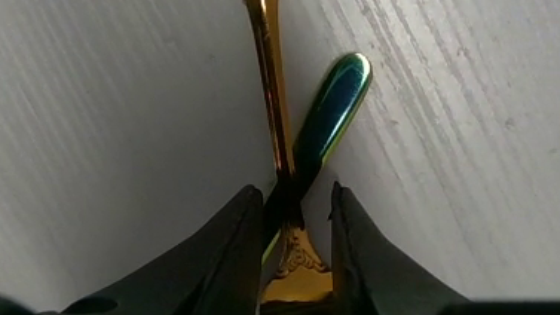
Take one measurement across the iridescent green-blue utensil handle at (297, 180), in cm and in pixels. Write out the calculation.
Actual size ≈ 5.7 cm
Edges: (263, 250), (361, 53)
Size in pixels = √((361 − 263)² + (250 − 53)²) = 220 px
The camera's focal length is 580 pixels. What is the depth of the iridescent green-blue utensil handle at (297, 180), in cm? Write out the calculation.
Depth = focal length × actual size ÷ size in pixels = 580 × 5.7 ÷ 220 = 15.0 cm
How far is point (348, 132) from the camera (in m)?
0.151
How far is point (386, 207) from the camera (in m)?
0.155
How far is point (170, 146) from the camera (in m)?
0.149
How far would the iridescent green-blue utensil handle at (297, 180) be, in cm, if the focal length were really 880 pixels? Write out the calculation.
Depth = focal length × actual size ÷ size in pixels = 880 × 5.7 ÷ 220 = 22.8 cm
